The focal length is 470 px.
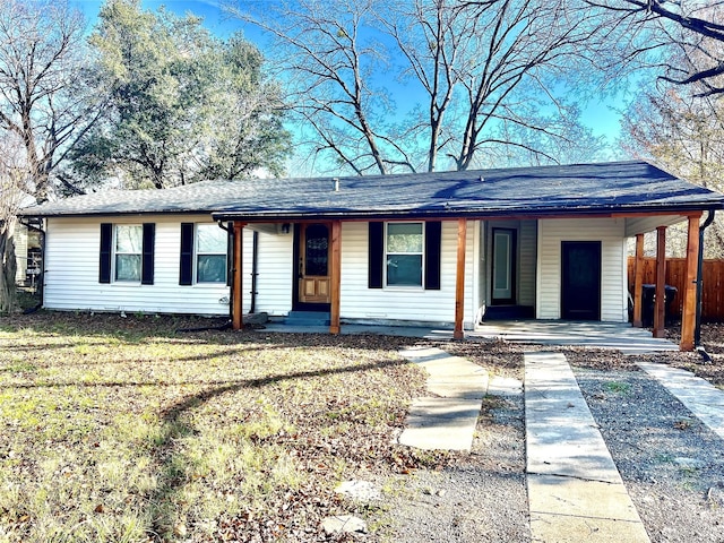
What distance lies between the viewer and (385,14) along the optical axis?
792 inches

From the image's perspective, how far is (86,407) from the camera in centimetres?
426

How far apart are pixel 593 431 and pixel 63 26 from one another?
2317 cm

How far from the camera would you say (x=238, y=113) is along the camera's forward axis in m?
22.0

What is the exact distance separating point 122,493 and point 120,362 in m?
4.01

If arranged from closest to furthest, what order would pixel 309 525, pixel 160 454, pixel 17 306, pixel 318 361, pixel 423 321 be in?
pixel 309 525, pixel 160 454, pixel 318 361, pixel 423 321, pixel 17 306

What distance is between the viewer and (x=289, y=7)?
19531 millimetres

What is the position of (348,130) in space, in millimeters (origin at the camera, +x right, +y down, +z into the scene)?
(-635, -6873, 22750)

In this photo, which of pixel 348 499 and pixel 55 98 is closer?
pixel 348 499

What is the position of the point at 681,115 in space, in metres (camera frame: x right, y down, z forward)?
(9.78, -4.76, 14.27)

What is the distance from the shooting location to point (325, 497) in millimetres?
2678

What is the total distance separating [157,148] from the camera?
67.0ft

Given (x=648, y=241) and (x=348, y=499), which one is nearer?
(x=348, y=499)

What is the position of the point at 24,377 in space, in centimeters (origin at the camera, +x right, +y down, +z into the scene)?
(-386, 121, 533)

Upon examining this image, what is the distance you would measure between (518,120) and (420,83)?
5036 millimetres

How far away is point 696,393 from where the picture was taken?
499 cm

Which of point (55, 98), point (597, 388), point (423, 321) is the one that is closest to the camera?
point (597, 388)

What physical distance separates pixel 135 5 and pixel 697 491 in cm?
2510

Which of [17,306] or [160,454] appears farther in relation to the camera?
[17,306]

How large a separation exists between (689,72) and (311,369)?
1283 centimetres

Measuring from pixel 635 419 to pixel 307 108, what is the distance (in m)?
20.6

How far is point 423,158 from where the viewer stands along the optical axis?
22844 mm

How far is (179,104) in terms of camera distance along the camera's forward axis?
2039 centimetres
